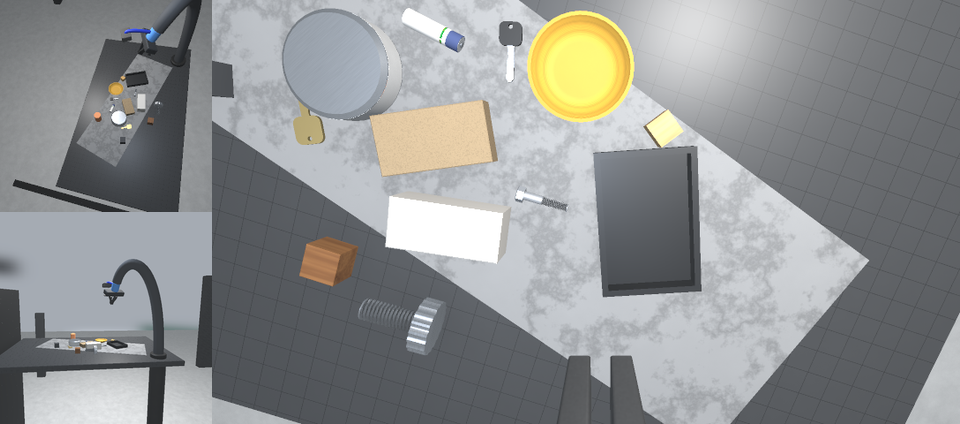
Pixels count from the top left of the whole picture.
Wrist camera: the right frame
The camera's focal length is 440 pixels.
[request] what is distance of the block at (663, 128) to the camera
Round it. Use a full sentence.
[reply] The block at (663, 128) lies at roughly 14 in from the camera.
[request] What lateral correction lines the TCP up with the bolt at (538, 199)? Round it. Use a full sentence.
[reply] The lateral offset of the bolt at (538, 199) from the gripper fingertips is 2 in to the left.
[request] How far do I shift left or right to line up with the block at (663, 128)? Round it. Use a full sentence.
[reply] The left/right displacement of the block at (663, 128) relative to the tool tip is 2 in to the right.
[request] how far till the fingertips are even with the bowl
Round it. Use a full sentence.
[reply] Looking down the gripper's axis, the fingertips are behind the bowl by 12 in.
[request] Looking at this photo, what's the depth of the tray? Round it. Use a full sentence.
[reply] In camera coordinates, the tray has a depth of 15 in.
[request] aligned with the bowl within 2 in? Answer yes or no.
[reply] yes
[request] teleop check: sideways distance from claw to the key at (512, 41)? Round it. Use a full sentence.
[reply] The side-to-side move that centers the gripper on the key at (512, 41) is 3 in to the left.
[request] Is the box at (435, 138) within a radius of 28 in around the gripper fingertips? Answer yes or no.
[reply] yes
